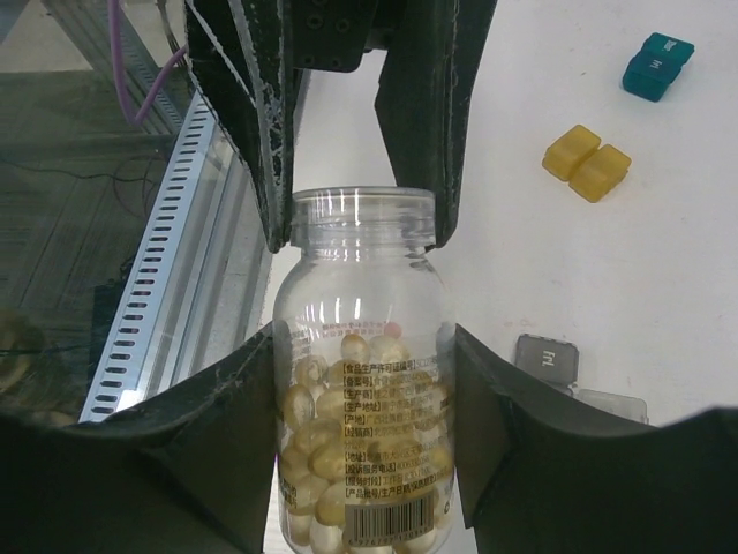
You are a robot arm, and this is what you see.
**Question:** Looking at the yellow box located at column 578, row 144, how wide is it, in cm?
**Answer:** Probably around 2.8 centimeters.

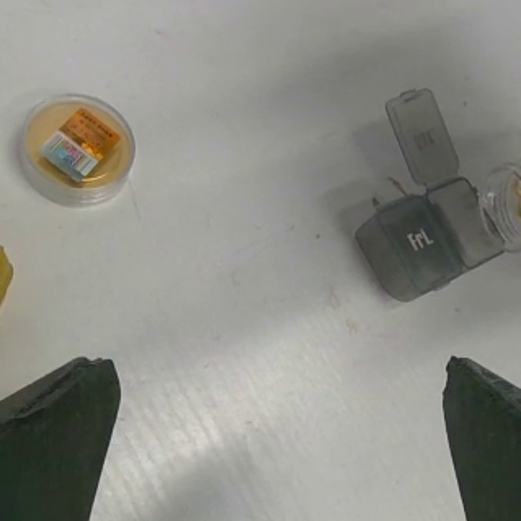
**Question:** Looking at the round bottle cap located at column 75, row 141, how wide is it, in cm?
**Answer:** Probably around 3.9 centimeters.

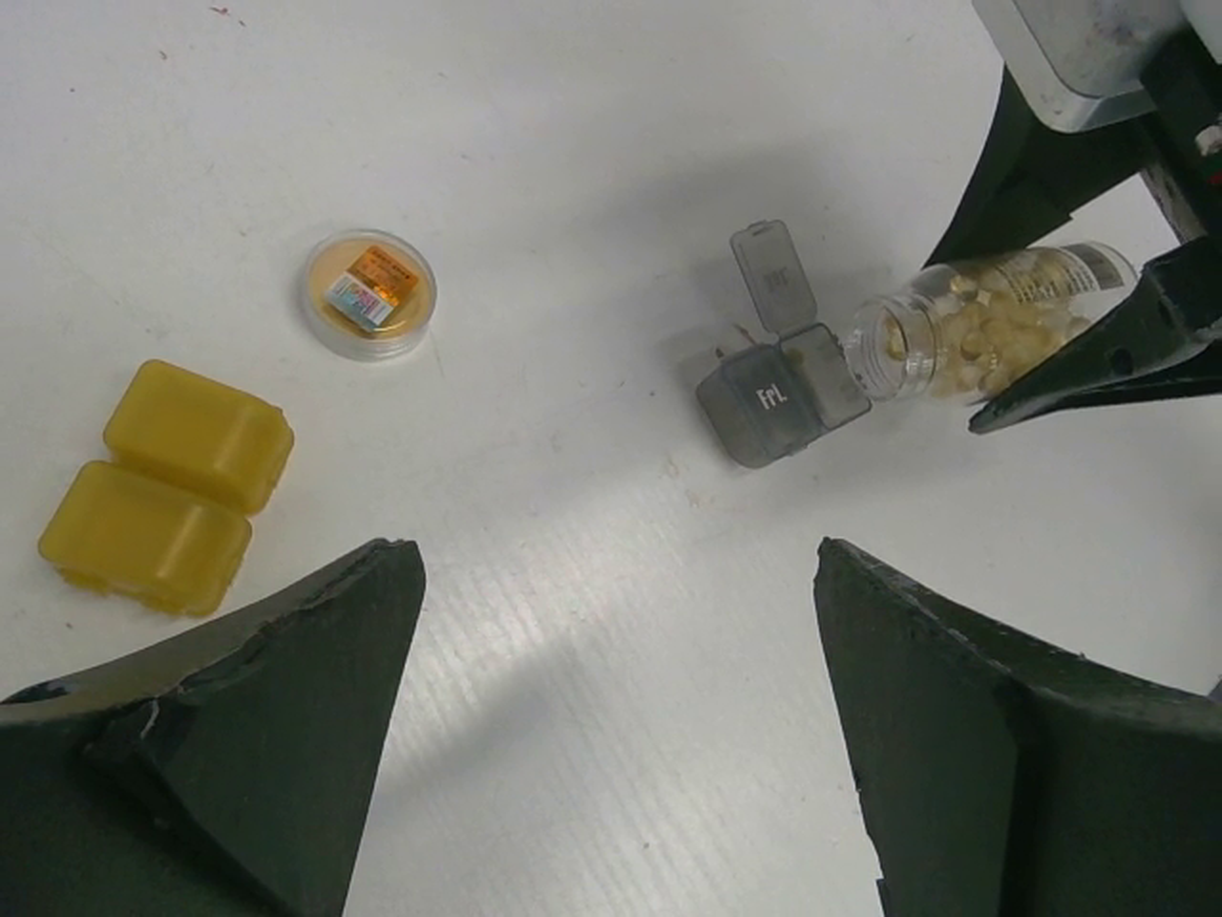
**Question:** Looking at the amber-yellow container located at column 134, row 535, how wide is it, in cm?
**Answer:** Probably around 2.8 centimeters.

